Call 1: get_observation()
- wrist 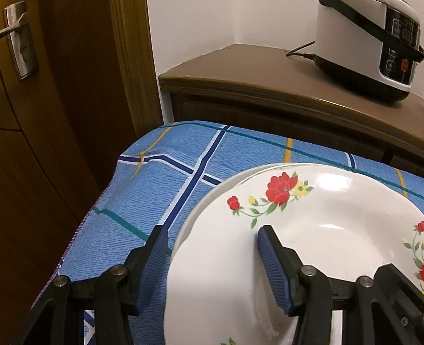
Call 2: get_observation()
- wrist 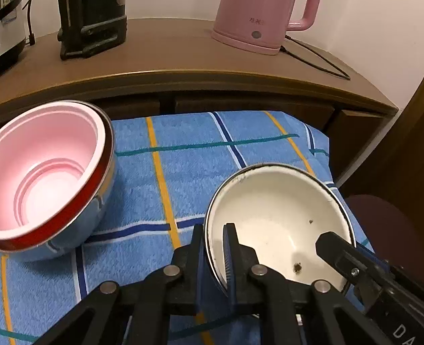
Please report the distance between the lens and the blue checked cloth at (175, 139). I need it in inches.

8.1 inches

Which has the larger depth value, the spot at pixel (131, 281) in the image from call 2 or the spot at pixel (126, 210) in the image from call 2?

the spot at pixel (126, 210) in the image from call 2

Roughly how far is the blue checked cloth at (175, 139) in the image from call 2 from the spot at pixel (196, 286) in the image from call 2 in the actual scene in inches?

6.2 inches

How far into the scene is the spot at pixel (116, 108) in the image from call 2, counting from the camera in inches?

8.8 inches

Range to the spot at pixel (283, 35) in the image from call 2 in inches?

12.8 inches

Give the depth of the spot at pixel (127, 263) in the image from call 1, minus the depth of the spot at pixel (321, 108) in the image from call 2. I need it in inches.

-10.5 inches

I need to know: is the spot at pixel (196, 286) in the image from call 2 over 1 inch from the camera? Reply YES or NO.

YES

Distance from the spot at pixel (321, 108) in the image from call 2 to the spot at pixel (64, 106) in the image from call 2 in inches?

15.9 inches

